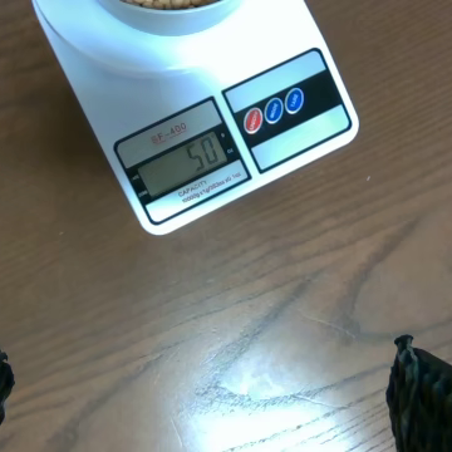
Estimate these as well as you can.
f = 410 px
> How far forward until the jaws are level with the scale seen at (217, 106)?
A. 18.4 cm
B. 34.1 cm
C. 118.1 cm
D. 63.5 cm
A. 18.4 cm
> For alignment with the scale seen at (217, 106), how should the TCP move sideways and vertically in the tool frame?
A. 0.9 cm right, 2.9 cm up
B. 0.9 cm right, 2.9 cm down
A. 0.9 cm right, 2.9 cm up
